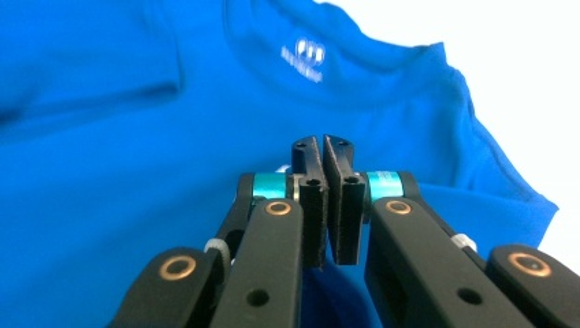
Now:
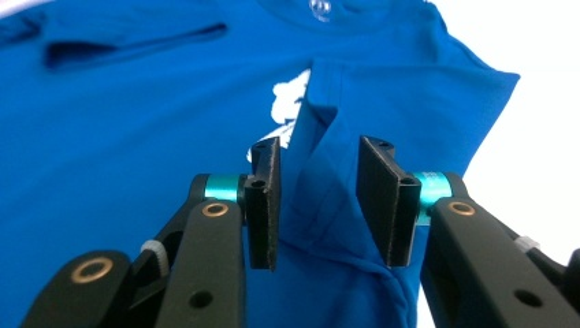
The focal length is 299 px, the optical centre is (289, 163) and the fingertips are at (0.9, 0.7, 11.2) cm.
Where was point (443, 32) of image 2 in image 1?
[470, 119]
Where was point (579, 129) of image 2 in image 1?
out of view
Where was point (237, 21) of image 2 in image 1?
[196, 73]
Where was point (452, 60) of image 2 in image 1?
[478, 172]
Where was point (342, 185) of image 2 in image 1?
out of view
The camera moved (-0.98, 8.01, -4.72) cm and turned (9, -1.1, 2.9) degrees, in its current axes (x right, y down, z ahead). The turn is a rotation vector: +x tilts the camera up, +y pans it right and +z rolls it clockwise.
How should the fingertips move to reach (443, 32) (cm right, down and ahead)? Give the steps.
In image 1: (470, 119)
Lens distortion: small
Without the rotation = (470, 119) rotated by (-9, 1.1, -2.9) degrees = (474, 157)
Disparity in y = 157 - 32 = 125 px
Pixels from centre = 157 - 163 = -6 px
Depth = (focal length * move down - pixels from centre * move ahead) / disparity = (299 * 8.01 - (-6) * (-4.72)) / 125 = (2394.99 - 28.32) / 125 = 2366.67 / 125 = 18.9 cm
Right of the camera ≈ 9.9 cm
Down from the camera ≈ -8.4 cm
Offset = (right, down, depth) - fingertips = (9.9, -8.4, 18.9) - (0.9, 0.7, 11.2) = (9.0, -9.1, 7.7) cm
If I closed now, would that point be between the fingertips? no
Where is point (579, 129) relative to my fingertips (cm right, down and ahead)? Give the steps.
In image 1: out of view, so can't triangulate
Depth by eye ≈ 15.7 cm
Right of the camera ≈ 15.4 cm
Down from the camera ≈ -1.8 cm
Offset = (right, down, depth) - fingertips = (15.4, -1.8, 15.7) - (0.9, 0.7, 11.2) = (14.5, -2.5, 4.5) cm
If I closed now, would that point be between the fingertips? no
